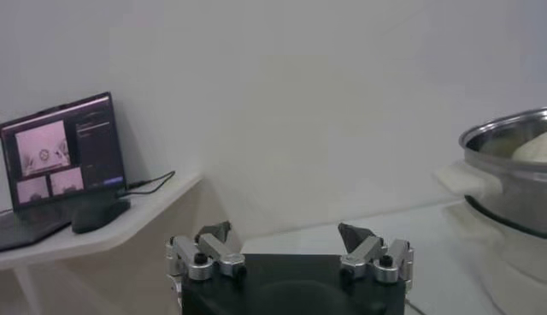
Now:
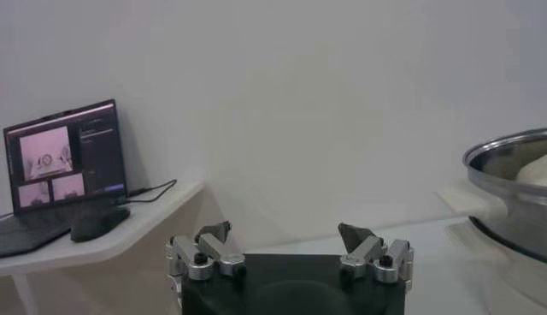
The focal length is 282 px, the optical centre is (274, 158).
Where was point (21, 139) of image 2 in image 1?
[17, 134]
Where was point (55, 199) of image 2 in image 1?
[54, 193]
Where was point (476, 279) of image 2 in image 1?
[473, 259]
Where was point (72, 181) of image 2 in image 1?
[70, 176]
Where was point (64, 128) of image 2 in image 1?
[60, 123]
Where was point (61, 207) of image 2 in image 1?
[61, 201]
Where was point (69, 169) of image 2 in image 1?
[66, 163]
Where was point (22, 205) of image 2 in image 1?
[21, 200]
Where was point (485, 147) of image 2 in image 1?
[481, 129]
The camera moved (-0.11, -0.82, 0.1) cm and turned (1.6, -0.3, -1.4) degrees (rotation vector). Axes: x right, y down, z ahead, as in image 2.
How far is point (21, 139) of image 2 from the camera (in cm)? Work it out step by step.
Match in image 1: (17, 134)
Lens distortion: small
With the camera's turn undone = (17, 134) rotated by (-1.6, 0.3, 1.4) degrees = (21, 136)
Shift in y = 136 - 139 = -3 px, too small to triangulate
Depth: about 76.6 cm
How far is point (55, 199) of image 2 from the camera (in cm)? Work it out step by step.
Match in image 1: (54, 193)
Lens distortion: small
With the camera's turn undone = (54, 193) rotated by (-1.6, 0.3, 1.4) degrees = (55, 195)
Shift in y = 195 - 199 = -4 px, too small to triangulate
Depth: about 74.2 cm
